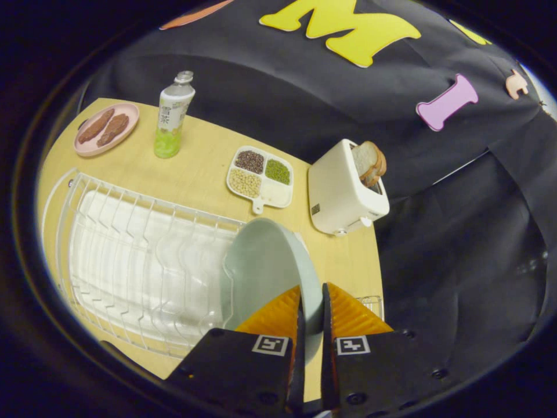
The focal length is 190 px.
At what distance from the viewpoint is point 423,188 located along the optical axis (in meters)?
0.716

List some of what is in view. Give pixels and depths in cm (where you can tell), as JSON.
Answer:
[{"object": "white wire dish rack", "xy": [132, 261]}, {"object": "pale green plate", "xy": [265, 269]}, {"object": "pink dish", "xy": [107, 129]}, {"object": "wire basket", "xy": [371, 301]}, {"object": "bottle", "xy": [173, 116]}, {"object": "wooden table", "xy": [195, 168], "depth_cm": 40.0}]

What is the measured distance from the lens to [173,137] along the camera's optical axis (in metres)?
0.321

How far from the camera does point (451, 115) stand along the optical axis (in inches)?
14.02

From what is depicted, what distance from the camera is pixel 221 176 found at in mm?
424

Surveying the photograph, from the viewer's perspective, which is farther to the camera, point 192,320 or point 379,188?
point 379,188

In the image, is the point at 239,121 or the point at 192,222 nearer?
the point at 192,222

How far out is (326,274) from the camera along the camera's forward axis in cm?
42.2

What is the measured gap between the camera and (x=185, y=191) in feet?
1.167

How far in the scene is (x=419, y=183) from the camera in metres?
0.694

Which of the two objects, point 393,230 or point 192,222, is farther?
point 393,230

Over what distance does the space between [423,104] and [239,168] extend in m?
0.625

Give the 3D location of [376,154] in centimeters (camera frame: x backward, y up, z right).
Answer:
(-35.5, 14.3, 21.1)

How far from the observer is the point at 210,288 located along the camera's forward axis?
290mm

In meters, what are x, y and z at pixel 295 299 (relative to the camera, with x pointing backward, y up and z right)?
(-0.116, -0.072, 0.009)

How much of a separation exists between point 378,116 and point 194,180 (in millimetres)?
577

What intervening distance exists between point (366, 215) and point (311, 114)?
0.393 m

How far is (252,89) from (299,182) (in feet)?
1.196
